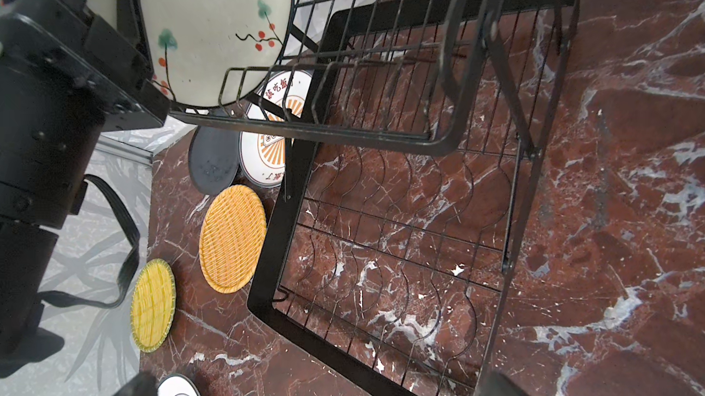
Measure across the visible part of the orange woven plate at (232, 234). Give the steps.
Actual size ≈ 17.8 cm
Opposite edges: (216, 290), (246, 187)
Size in pixels = sqrt((246 - 216)^2 + (290 - 187)^2) = 107 px
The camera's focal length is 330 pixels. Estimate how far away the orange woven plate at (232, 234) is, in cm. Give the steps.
Depth = focal length * actual size / size in pixels = 330 * 17.8 / 107 = 54.9 cm
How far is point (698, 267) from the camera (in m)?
0.253
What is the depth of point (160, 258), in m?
0.743
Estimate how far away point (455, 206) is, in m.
0.374
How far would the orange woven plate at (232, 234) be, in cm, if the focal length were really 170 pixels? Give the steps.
Depth = focal length * actual size / size in pixels = 170 * 17.8 / 107 = 28.3 cm
